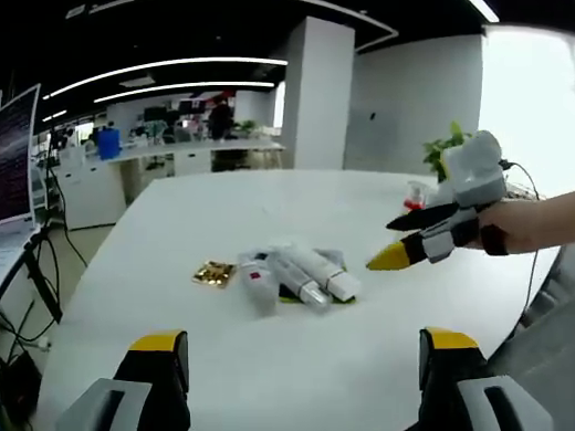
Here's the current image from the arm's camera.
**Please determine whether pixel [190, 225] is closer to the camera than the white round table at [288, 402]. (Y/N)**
N

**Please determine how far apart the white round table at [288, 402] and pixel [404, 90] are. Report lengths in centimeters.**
325.7 cm

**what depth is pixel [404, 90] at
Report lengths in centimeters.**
243.1 cm

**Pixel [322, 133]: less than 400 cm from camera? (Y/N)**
Y

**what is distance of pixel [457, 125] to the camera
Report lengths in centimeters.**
86.7 cm

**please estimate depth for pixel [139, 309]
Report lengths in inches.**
11.0 in

